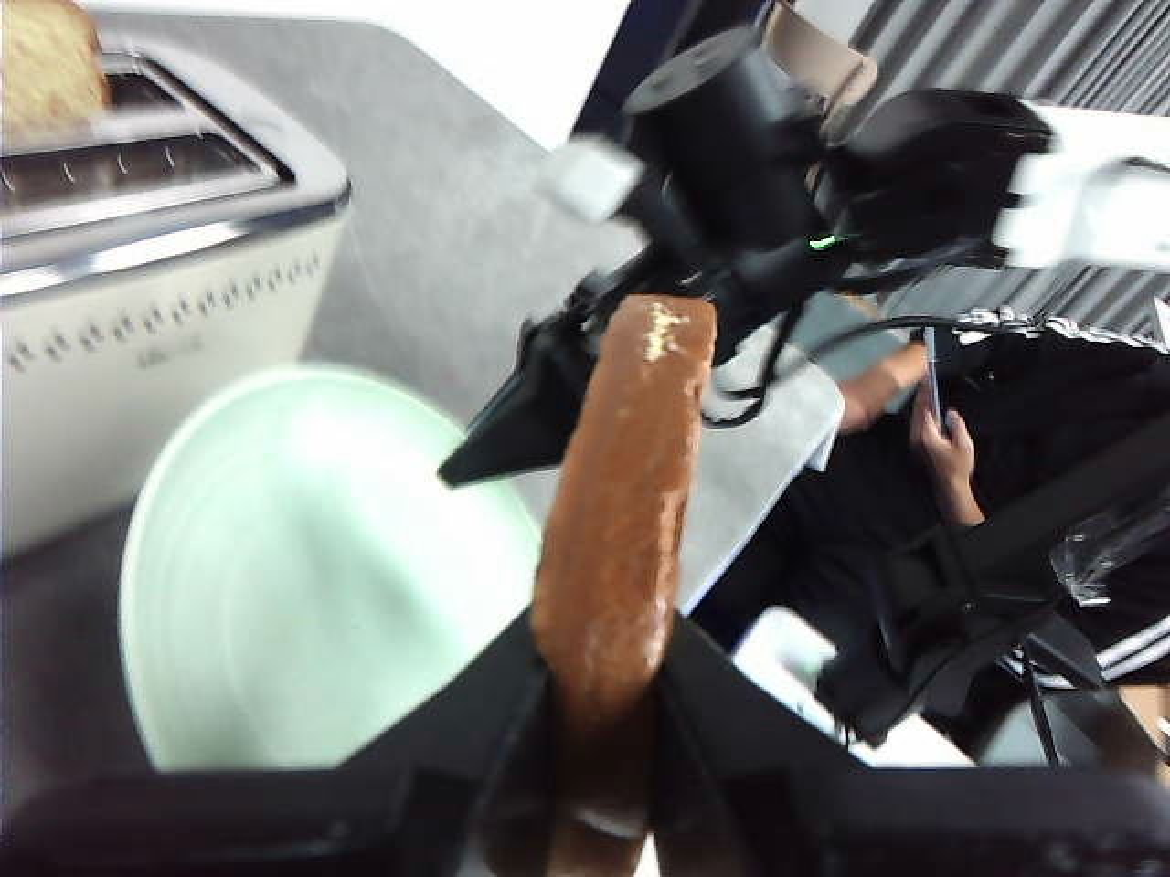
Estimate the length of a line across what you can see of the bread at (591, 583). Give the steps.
True size ≈ 1.7 cm
Opposite edges: (535, 576), (677, 595)
Apparent size = sqrt((677 - 535)^2 + (595 - 576)^2) = 143 px
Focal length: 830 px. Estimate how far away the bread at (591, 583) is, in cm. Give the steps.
Depth = focal length * true size / apparent size = 830 * 1.7 / 143 = 9.9 cm
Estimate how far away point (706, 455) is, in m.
0.734
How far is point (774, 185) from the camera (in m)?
0.298
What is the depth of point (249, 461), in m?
0.333
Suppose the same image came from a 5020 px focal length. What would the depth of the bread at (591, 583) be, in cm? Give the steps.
Depth = focal length * true size / apparent size = 5020 * 1.7 / 143 = 59.7 cm
